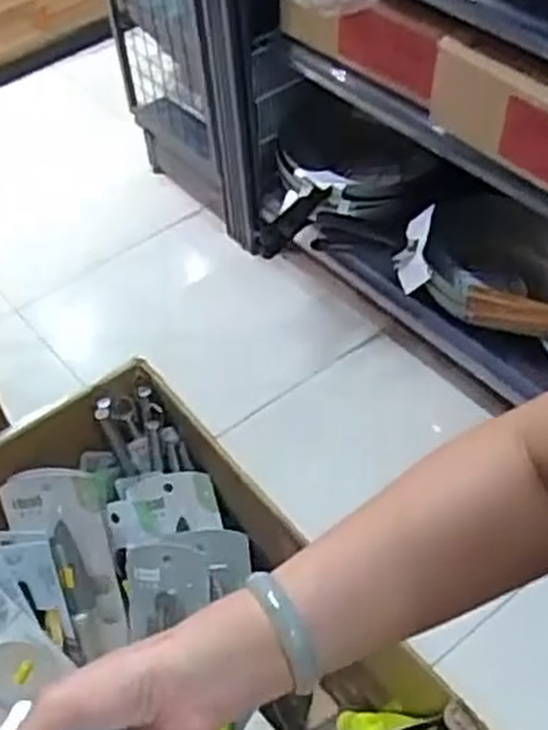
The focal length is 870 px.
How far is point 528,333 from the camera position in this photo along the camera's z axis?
1430 mm

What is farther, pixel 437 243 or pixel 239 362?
pixel 239 362

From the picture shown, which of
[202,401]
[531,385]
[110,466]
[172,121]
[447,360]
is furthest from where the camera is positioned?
[172,121]

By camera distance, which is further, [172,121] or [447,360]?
[172,121]

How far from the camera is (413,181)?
5.388 ft

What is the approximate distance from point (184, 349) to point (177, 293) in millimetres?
134

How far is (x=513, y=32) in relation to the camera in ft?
4.033

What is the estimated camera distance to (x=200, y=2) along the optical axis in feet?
5.142

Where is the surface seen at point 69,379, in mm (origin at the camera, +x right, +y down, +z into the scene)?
(-428, 30, 1808)

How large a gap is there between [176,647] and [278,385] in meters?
1.452

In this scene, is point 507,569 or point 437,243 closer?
point 507,569

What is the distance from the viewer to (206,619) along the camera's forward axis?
41.7 cm

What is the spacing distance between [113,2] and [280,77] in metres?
0.592

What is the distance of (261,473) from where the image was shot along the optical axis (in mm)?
1766

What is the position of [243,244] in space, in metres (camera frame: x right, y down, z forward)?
(-0.068, -0.269, 1.972)

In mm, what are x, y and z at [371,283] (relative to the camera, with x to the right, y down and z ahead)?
(191, -159, 1722)

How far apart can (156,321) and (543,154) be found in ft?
3.115

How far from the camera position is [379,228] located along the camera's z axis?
165.3cm

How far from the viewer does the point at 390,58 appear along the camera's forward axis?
1402mm

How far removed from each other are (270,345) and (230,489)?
1.101 meters

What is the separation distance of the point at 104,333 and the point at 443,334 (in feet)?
2.471

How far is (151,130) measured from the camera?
6.816 feet

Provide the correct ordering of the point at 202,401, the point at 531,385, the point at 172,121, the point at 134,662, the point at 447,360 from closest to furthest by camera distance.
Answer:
the point at 134,662 → the point at 531,385 → the point at 447,360 → the point at 202,401 → the point at 172,121
